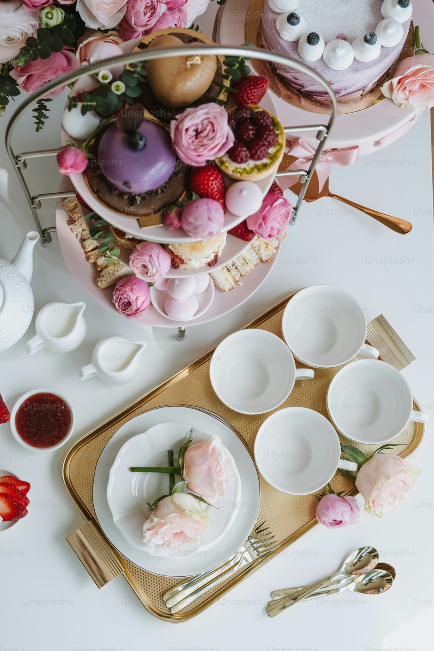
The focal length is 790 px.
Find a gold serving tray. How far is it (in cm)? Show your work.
Location: (272, 500)
Opposite edges: (77, 554), (405, 346)
Span in the image = √((405 - 77)² + (554 - 346)²) = 388 px
Actual span ≈ 44.9 cm
Depth = focal length · actual span / span in the image = 790 · 44.9 / 388 = 91.4 cm
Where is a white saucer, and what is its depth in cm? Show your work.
Location: (156, 486)
Opposite edges: (118, 454), (225, 534)
Span in the image = √((225 - 118)² + (534 - 454)²) = 134 px
Actual span ≈ 14.9 cm
Depth = focal length · actual span / span in the image = 790 · 14.9 / 134 = 87.8 cm
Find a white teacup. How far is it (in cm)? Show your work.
Location: (254, 371)
Opposite edges: (209, 368), (313, 373)
Span in the image = √((313 - 209)² + (373 - 368)²) = 104 px
Actual span ≈ 12.3 cm
Depth = focal length · actual span / span in the image = 790 · 12.3 / 104 = 93.4 cm
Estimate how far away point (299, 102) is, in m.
0.86
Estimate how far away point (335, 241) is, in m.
1.02
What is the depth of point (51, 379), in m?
0.94
